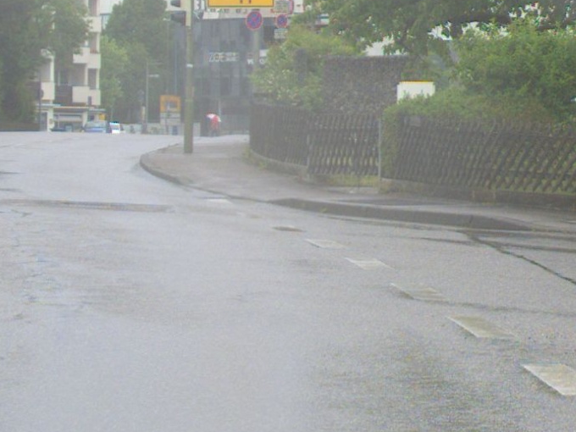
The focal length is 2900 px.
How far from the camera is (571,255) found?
25.2 meters

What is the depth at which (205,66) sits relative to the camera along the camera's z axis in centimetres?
6266

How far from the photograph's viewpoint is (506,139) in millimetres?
33589

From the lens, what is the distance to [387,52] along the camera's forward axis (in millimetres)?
52706

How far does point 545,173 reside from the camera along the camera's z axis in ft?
108
